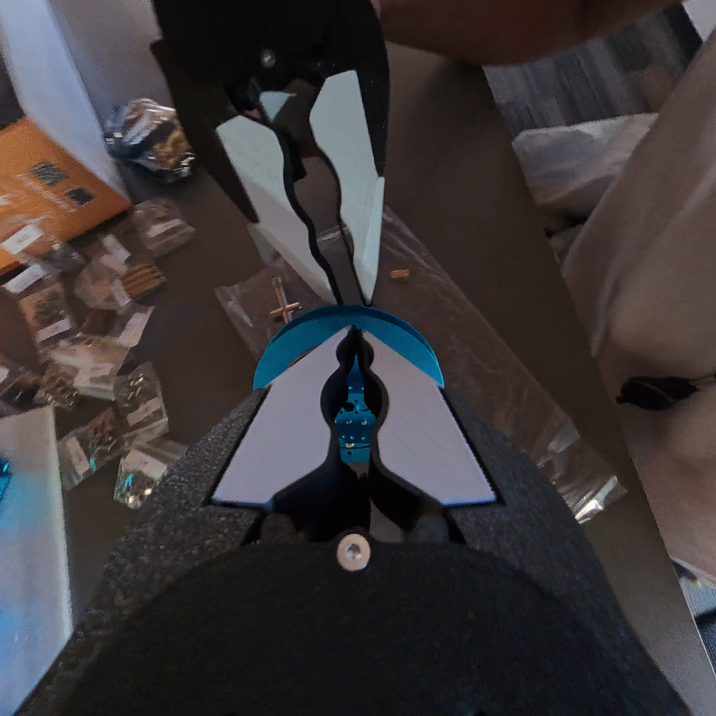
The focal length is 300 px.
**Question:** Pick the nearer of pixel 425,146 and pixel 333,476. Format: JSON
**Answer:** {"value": "pixel 333,476"}

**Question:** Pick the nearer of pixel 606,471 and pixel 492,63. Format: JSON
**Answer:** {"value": "pixel 606,471"}

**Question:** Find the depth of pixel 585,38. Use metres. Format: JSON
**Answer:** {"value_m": 0.270}

